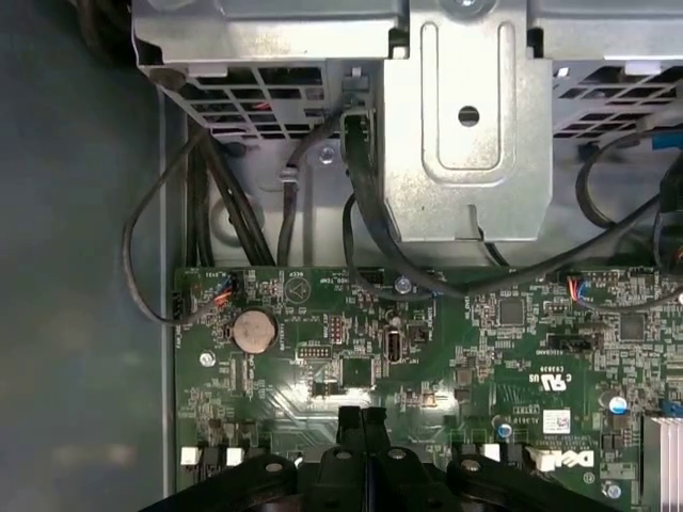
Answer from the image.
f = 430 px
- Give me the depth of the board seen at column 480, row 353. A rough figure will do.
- 20 centimeters.
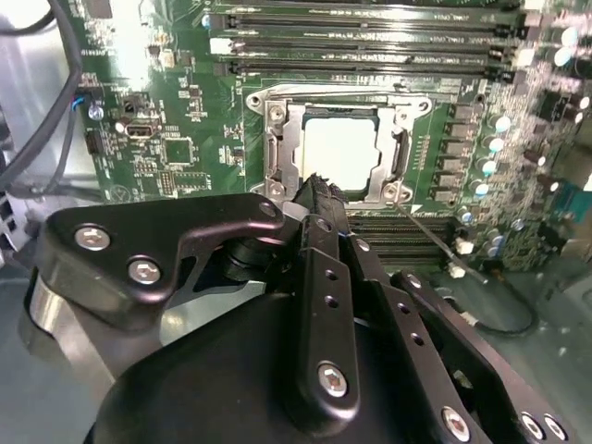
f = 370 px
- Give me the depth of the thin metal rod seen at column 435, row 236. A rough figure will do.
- 25 centimeters.
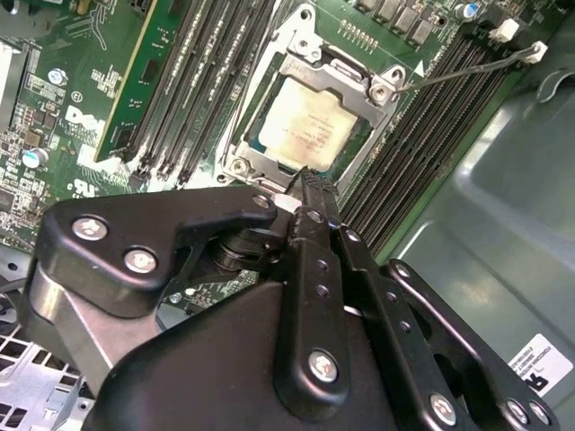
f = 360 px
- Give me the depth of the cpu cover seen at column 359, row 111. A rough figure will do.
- 19 centimeters.
